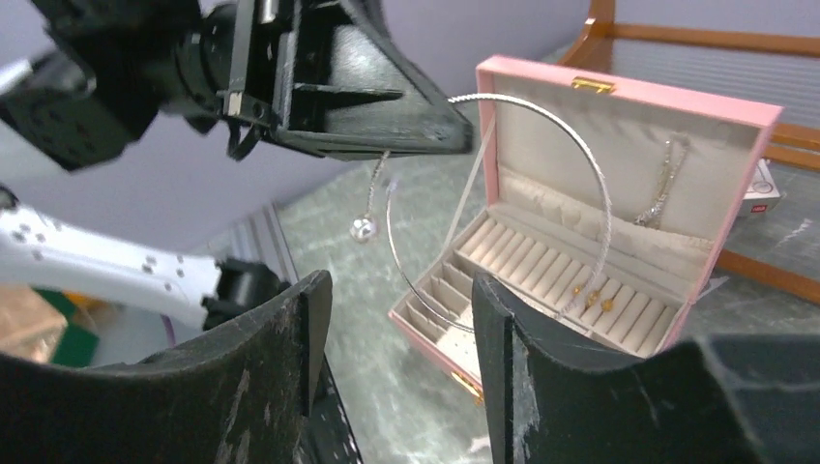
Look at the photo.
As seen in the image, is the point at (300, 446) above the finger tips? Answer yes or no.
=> No.
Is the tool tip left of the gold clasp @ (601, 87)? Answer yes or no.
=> Yes.
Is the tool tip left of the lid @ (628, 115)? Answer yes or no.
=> Yes.
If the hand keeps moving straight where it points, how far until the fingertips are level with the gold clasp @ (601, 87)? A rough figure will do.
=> 20 centimeters.
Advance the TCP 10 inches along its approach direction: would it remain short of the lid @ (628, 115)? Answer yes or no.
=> No.
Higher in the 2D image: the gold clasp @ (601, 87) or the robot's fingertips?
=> The gold clasp @ (601, 87).
